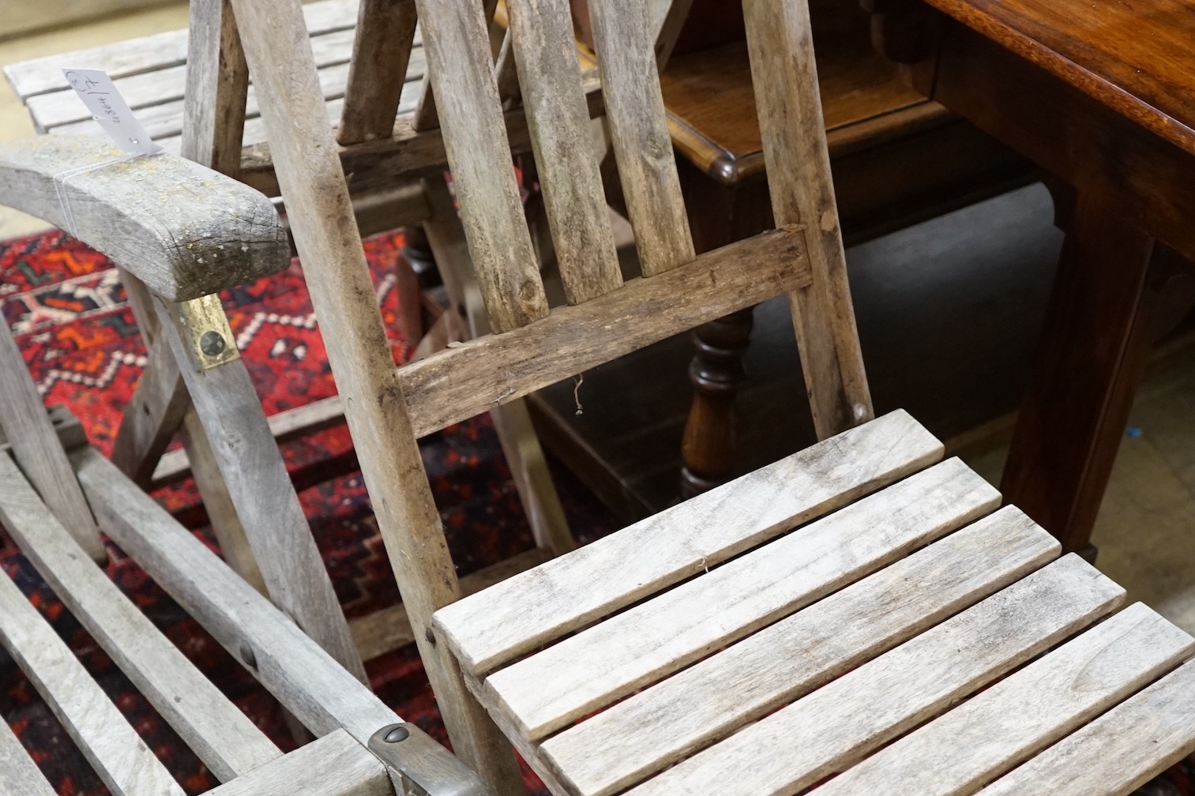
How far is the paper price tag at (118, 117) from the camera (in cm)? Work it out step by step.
Edge pixels: (81, 69), (144, 155)
Actual size: about 9.4 cm
Size in the image = sqrt((144 - 81)^2 + (155 - 69)^2) = 107 px
Focal length: about 1460 px
Distance = focal length * actual size / size in the image = 1460 * 9.4 / 107 = 128.3 cm
